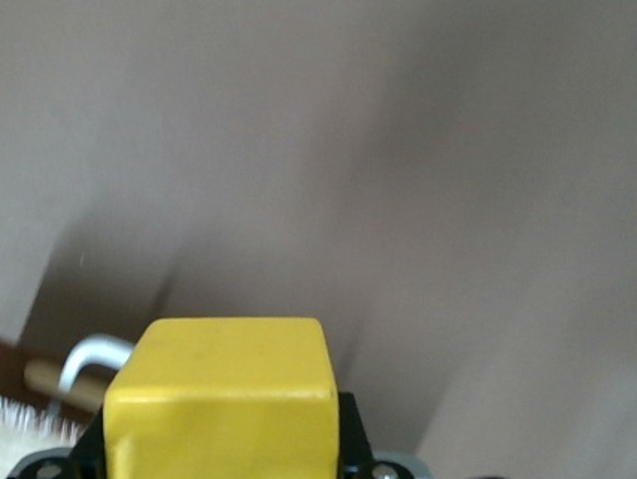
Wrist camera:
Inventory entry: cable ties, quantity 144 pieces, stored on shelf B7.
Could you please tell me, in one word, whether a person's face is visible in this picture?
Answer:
No
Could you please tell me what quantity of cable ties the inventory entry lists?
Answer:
The entry lists 144 pieces.
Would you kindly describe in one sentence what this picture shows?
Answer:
A yellow block with rounded edges and black parts beside it is at the bottom of the view, in front of a plain greyish surface with soft shadows, with a pale bent piece, something brown and a white fringe at the lower left.
Which one is more in the foreground, the yellow block located at <218, 429> or the point at <516, 126>? Tell me briefly.
Answer:
The yellow block located at <218, 429>, I think.
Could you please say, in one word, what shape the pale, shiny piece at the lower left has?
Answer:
Curved
